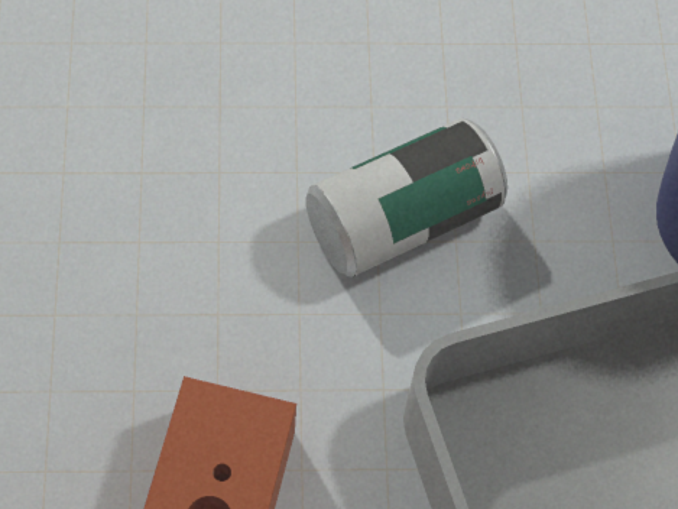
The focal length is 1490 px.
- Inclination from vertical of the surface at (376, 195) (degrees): 82
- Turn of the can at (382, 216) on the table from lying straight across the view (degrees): 28
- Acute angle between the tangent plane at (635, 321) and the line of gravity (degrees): 0
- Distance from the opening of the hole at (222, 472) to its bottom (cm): 1.9
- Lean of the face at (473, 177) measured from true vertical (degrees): 55
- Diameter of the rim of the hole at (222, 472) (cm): 1.1
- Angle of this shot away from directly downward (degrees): 26
